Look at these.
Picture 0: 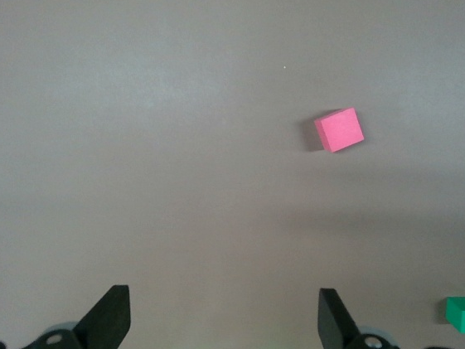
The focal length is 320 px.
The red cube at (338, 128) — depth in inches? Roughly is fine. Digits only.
21
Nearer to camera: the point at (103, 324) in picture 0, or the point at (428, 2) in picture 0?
point at (103, 324) in picture 0
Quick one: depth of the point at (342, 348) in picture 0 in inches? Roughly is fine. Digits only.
4
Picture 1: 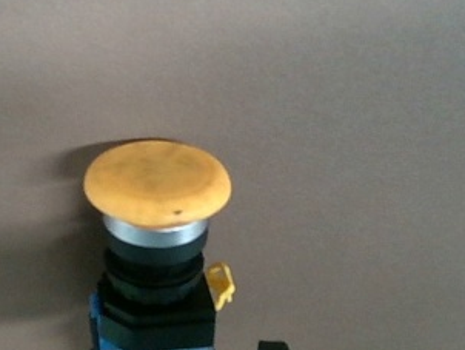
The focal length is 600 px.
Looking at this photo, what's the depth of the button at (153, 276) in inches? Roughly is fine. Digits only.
6
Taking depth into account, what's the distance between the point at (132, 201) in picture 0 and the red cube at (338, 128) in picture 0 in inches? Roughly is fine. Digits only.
17
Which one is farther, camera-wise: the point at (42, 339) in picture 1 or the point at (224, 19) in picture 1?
point at (42, 339) in picture 1
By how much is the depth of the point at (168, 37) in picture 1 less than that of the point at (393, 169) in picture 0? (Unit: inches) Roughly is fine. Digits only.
18
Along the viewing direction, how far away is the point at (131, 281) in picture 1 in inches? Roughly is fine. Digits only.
6
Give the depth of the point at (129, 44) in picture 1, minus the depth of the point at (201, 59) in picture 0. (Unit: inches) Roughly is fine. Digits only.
-17
